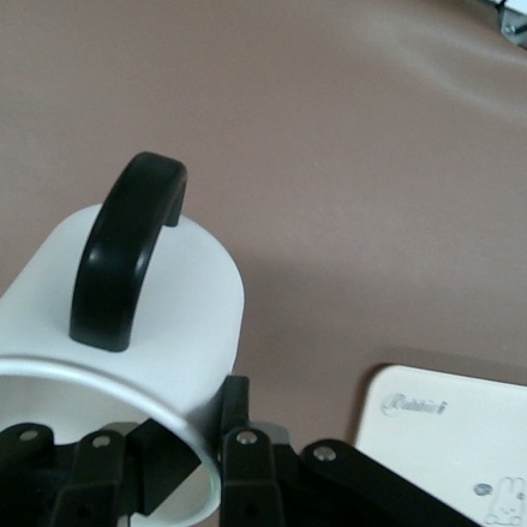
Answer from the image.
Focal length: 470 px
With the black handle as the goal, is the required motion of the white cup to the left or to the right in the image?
right
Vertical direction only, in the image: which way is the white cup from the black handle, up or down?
down
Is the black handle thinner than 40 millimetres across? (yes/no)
yes
